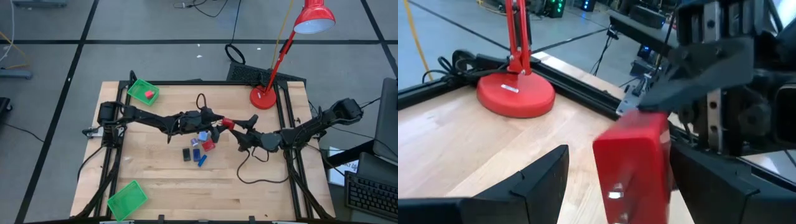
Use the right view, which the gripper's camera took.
The red block located at 635,165 is how far from point 759,103 (centimetres)? Format: JSON
Answer:
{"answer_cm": 11.1}
What's the camera's distance to point 535,44 (centimetres)? Format: JSON
Answer:
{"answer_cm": 283.5}
Tell me whether the red block located at 635,165 is closer to the camera than point 433,40. Format: JSON
Answer:
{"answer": true}
Point 660,152: less than 6 centimetres from camera? Format: JSON
Answer:
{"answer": false}
Estimate the distance between the camera and point 518,190. Answer in centimetres. Format: JSON
Answer:
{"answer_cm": 6.1}
which is nearer, point 709,130 or point 742,65
Format: JSON
Answer:
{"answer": "point 742,65"}
I'd like the distance from the camera to point 759,103. Answer in centimetres. Format: JSON
Answer:
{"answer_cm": 13.8}
